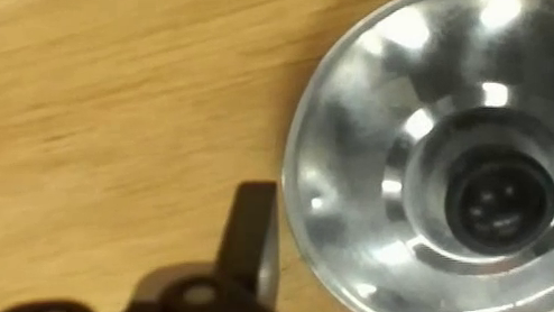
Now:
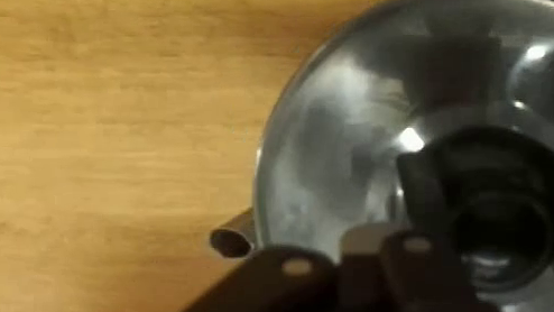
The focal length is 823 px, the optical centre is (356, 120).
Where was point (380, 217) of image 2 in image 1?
moved
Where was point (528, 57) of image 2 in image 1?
moved
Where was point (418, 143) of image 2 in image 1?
moved
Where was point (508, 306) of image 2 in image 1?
moved
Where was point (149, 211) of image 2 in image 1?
out of view
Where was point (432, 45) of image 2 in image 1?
moved
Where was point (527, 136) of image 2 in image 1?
moved
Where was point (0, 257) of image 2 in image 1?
out of view
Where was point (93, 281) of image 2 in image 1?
out of view
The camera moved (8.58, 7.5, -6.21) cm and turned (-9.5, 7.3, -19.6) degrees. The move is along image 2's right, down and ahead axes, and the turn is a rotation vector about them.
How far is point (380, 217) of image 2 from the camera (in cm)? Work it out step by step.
Match in image 1: it moved, so can't triangulate
Depth: about 17.3 cm
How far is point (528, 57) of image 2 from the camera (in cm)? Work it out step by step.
Match in image 1: it moved, so can't triangulate
Depth: about 16.6 cm
